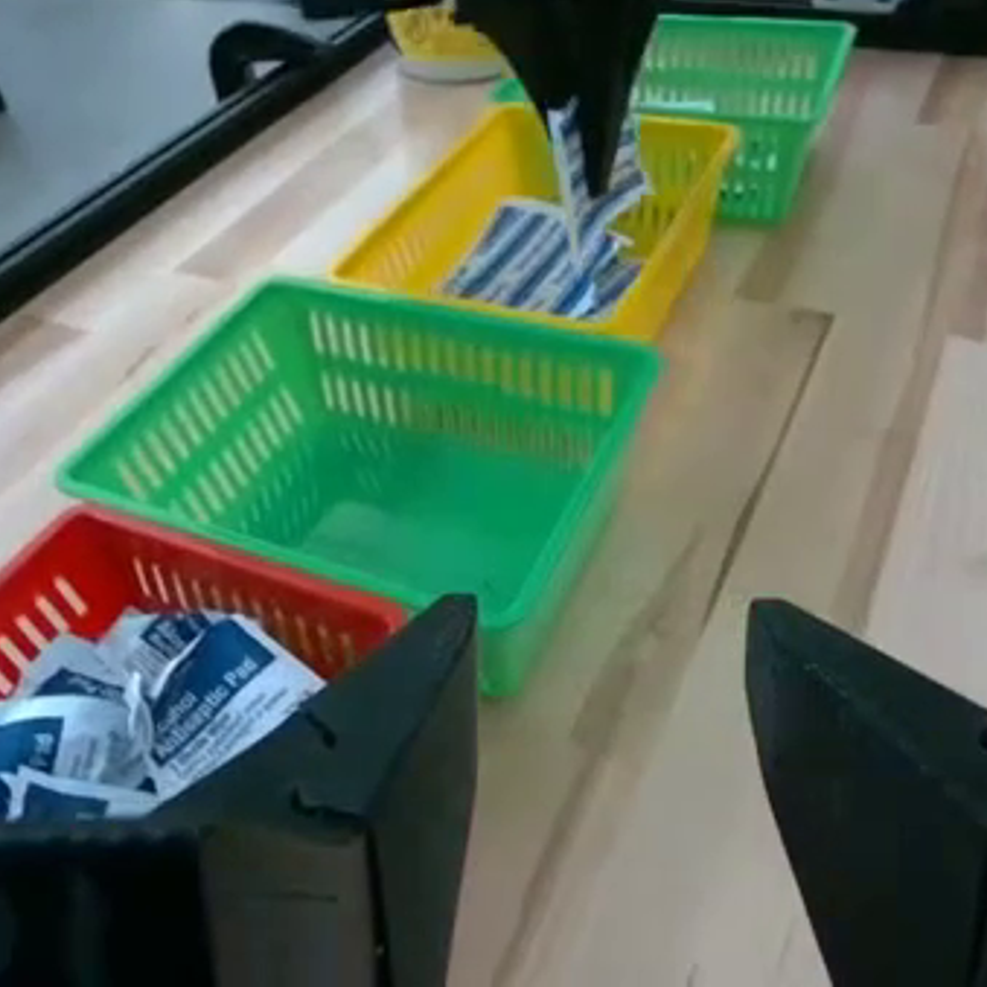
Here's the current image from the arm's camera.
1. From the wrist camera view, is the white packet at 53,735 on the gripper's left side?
yes
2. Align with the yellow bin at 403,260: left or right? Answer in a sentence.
To grasp the yellow bin at 403,260, the jaws have to slide left.
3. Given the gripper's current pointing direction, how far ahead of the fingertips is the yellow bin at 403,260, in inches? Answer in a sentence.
The along-axis distance from the fingertips to the yellow bin at 403,260 works out to 11.0 in.
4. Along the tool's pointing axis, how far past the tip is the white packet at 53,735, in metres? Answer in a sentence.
Along the tool axis, the white packet at 53,735 sits beyond the tool tip by 0.083 m.
